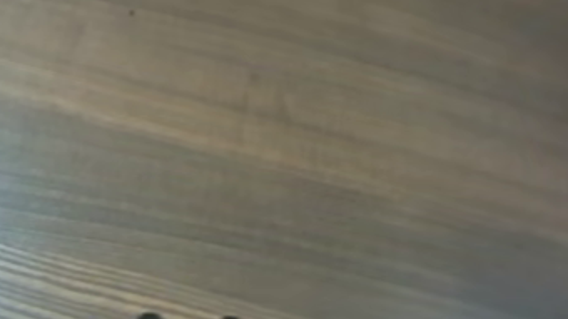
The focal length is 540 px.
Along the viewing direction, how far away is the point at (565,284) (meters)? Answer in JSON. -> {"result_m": 0.540}
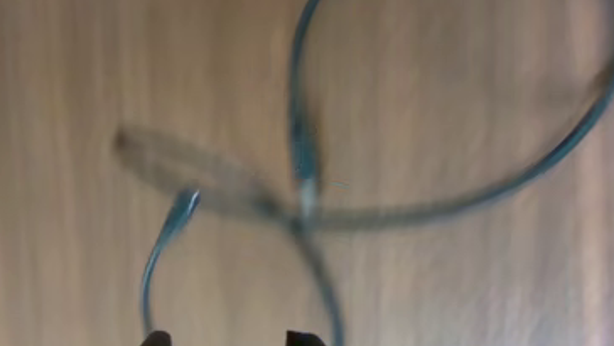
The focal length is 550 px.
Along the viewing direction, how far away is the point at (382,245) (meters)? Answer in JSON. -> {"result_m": 0.251}
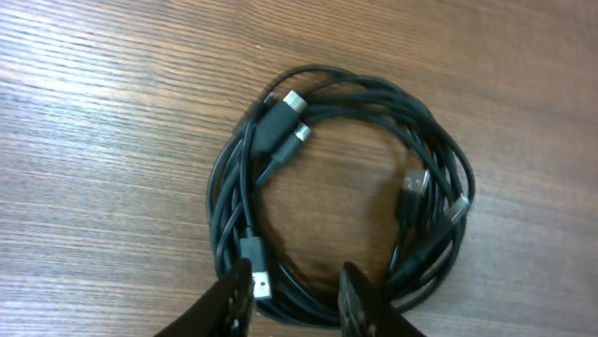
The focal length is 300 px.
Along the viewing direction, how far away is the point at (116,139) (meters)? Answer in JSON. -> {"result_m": 0.148}
